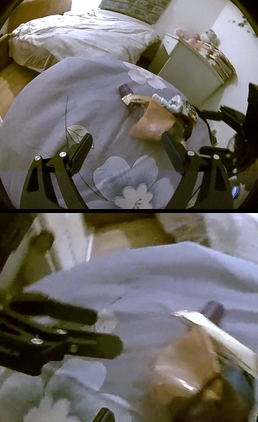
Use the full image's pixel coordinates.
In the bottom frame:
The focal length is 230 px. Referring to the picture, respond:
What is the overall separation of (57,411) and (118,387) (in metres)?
0.071

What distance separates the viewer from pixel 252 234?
0.529 metres

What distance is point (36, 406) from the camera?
0.771 feet

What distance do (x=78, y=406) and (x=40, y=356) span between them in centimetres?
11.1

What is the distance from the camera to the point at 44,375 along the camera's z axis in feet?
0.856

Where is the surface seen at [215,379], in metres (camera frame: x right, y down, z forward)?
(0.066, 0.047, 0.167)

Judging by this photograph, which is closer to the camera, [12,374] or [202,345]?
[202,345]

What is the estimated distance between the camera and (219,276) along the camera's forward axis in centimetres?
31.7

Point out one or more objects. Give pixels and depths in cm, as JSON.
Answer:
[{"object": "tan bag", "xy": [182, 366], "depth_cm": 19.2}]

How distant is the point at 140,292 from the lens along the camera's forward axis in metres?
0.328

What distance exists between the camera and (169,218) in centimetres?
132.5

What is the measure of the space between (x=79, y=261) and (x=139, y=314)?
1152mm

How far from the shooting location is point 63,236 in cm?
107.1

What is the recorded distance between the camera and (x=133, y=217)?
1945mm

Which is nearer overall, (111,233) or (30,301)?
(30,301)

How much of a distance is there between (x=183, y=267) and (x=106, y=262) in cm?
13.1

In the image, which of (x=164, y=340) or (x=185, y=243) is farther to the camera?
(x=185, y=243)

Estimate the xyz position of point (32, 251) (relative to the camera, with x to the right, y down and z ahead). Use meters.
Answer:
(-0.294, -0.202, 0.641)
